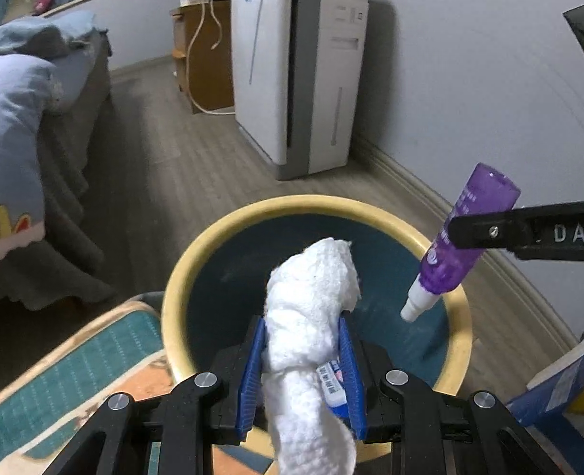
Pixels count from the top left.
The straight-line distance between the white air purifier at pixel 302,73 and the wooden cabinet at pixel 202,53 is 646 mm.
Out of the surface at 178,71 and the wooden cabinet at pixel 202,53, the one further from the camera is the surface at 178,71.
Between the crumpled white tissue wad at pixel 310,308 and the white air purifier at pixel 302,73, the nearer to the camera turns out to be the crumpled white tissue wad.
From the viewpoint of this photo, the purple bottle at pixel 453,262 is 161 mm away.
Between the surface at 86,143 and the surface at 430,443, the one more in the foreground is the surface at 430,443.
